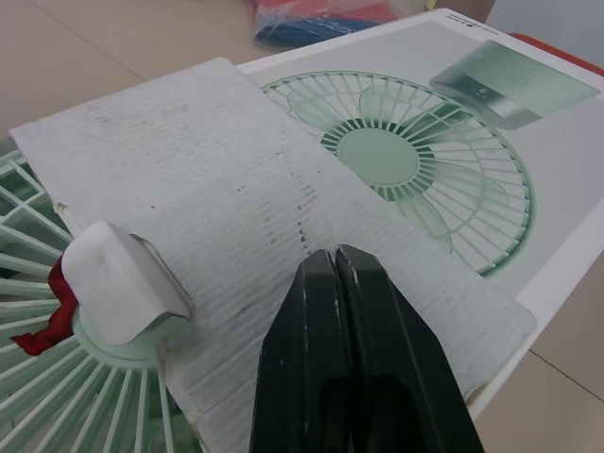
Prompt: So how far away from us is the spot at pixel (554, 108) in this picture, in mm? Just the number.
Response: 172

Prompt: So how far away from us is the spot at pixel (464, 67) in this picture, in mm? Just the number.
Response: 188

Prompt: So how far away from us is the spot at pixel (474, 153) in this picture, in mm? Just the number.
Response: 144

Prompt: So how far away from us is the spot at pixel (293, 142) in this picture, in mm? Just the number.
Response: 137

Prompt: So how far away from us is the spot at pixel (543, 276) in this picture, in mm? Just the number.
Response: 111

